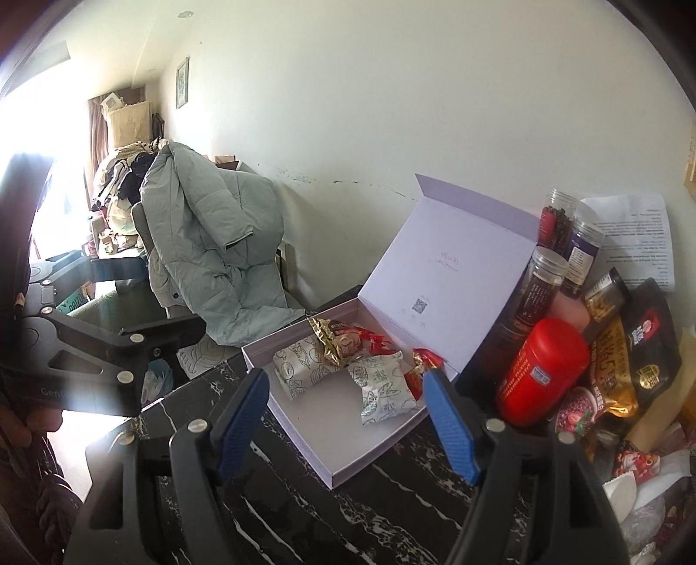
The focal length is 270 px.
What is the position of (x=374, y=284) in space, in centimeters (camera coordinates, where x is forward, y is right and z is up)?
(46.4, 5.0, 3.0)

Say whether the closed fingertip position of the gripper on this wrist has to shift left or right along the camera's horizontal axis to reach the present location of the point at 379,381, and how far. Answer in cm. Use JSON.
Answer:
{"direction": "right", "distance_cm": 4.4}

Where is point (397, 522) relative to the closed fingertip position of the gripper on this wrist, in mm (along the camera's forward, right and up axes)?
(98, 59, -220)

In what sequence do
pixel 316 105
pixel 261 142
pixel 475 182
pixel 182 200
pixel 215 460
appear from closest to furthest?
pixel 215 460, pixel 475 182, pixel 316 105, pixel 182 200, pixel 261 142

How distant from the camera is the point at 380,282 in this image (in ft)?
1.503

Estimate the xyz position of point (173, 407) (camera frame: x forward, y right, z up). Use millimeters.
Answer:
(324, -264, -163)

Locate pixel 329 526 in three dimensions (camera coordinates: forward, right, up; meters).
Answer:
(0.223, -0.018, -0.255)

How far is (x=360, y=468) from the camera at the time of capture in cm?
27.8

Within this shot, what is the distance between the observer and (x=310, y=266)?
946mm

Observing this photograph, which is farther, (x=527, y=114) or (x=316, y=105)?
(x=316, y=105)

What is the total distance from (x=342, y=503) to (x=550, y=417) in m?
0.325

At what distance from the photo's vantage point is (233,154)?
3.368 feet

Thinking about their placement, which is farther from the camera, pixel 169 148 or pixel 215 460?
pixel 169 148

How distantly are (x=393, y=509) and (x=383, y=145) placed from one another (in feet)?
2.248

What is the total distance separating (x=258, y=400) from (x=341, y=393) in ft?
0.969

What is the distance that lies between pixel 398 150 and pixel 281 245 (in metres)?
0.632

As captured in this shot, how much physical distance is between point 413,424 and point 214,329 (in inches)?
25.79

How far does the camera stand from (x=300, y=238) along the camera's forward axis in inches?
36.26

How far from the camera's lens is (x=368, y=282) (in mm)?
472

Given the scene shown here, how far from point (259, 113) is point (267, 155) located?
0.184 m

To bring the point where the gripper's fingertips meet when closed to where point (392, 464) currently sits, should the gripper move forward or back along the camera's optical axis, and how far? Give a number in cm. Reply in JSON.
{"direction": "forward", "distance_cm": 16.2}

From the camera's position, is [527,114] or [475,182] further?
[475,182]

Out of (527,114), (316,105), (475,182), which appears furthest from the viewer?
(316,105)

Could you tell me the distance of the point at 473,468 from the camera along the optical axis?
6.2cm

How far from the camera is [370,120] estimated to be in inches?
21.10

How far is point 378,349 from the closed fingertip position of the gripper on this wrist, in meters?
0.302

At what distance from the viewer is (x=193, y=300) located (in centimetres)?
69.0
